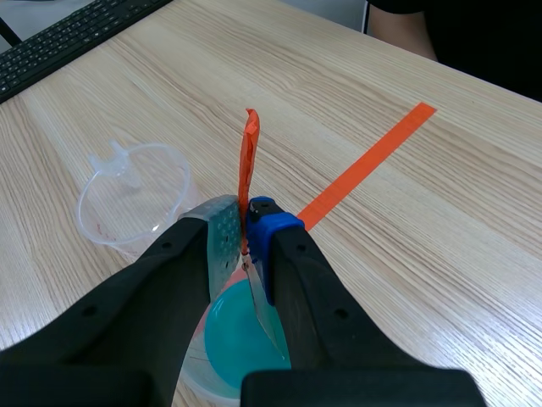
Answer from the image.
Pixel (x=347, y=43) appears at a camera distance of 44cm.
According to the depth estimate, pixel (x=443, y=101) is 35cm from the camera.
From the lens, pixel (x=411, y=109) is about 36cm away.
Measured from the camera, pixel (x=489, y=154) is 31cm away.
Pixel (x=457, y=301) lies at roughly 25cm from the camera.
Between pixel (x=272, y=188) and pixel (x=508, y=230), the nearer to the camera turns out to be pixel (x=508, y=230).
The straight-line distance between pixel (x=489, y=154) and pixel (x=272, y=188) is 21cm.
